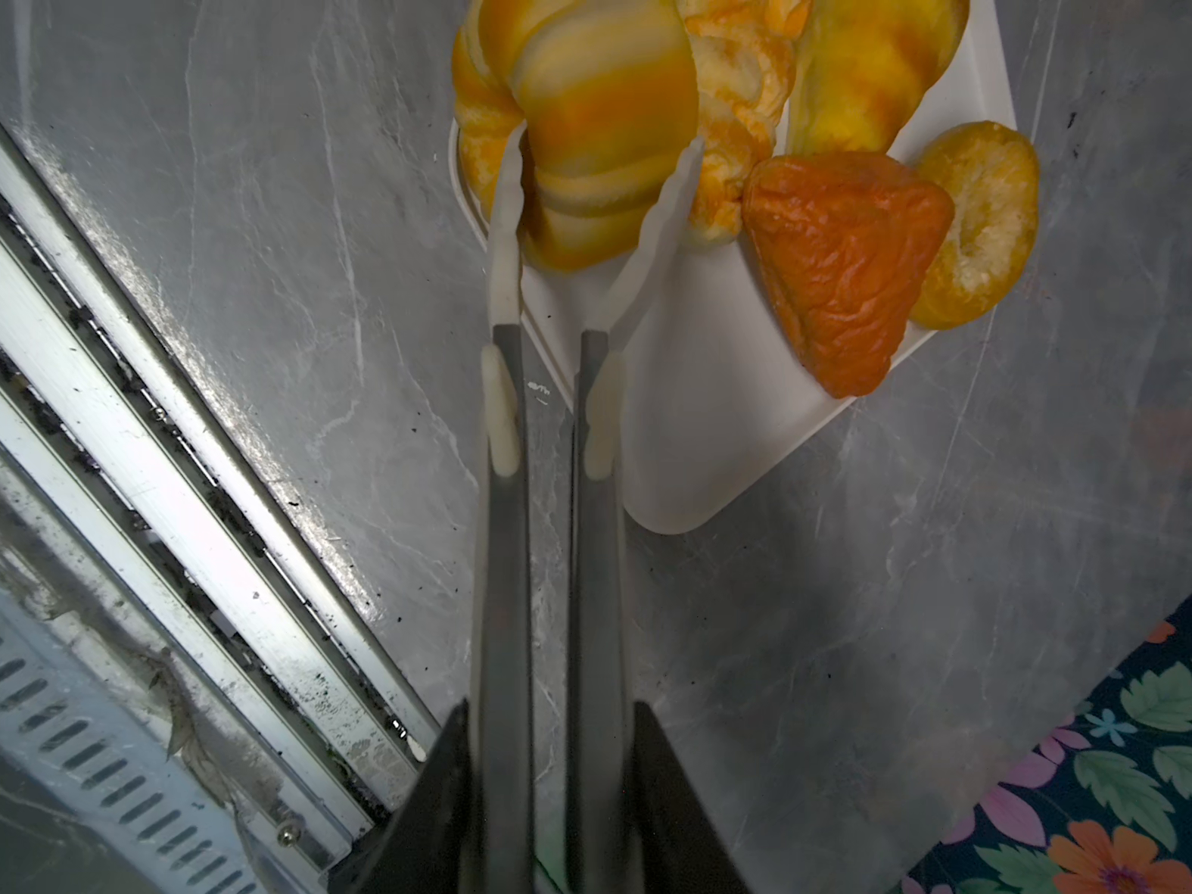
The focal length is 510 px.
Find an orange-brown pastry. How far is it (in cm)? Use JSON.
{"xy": [849, 222], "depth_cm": 20.3}
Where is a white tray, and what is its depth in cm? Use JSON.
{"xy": [728, 405], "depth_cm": 27.8}
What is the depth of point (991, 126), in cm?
26.1
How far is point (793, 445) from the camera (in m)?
0.287
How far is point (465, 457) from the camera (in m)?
0.241
